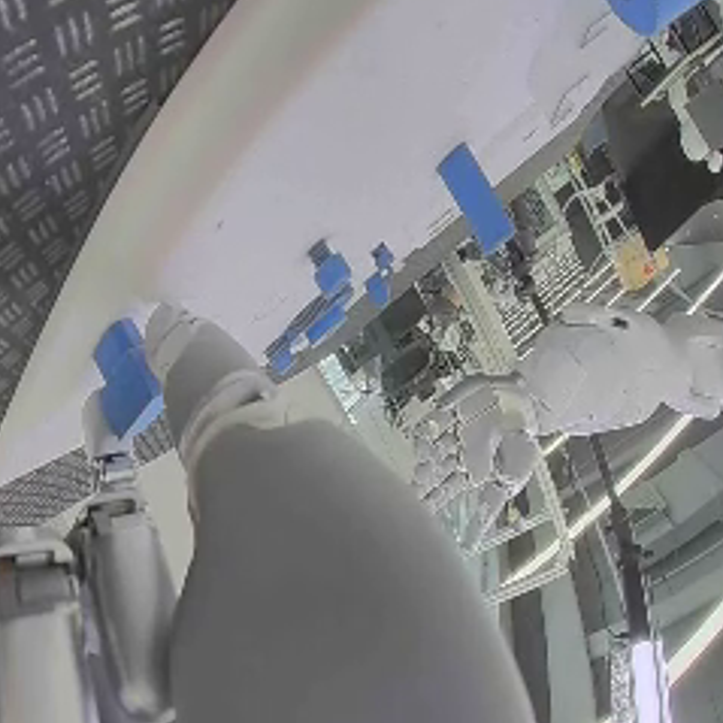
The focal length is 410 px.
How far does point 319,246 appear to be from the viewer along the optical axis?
0.152 metres

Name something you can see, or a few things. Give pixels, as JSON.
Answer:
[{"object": "board", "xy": [418, 31]}]

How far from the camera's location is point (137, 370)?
0.350ft

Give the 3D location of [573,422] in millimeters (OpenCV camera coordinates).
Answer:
(225, 39, 420)

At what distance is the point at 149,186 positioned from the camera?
80mm

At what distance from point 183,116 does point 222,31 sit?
0.63 inches

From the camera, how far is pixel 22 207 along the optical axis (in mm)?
62

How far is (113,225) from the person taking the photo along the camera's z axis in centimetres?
8.3

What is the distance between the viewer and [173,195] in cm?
8.1

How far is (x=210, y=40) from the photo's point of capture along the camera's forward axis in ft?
0.235

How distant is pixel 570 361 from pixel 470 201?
294 mm

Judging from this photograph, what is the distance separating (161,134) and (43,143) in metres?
0.025

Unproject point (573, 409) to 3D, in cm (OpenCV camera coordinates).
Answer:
(22.2, 2.9, 41.5)

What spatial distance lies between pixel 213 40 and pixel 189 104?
0.012m

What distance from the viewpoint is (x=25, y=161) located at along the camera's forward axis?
2.23 inches
